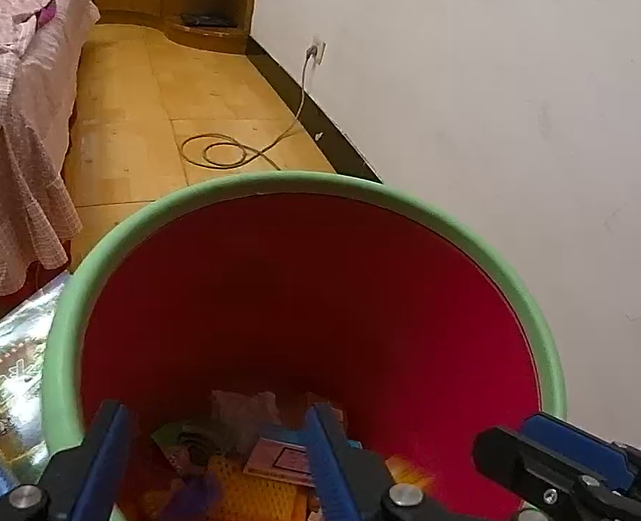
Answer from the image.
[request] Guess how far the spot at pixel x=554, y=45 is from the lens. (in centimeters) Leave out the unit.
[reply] 65.9
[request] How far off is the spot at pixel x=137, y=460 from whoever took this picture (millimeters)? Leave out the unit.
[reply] 304
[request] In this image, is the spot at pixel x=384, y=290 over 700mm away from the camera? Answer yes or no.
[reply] no
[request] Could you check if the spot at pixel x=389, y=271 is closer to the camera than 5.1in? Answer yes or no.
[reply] no
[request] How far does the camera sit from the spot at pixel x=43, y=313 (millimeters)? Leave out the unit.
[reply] 410
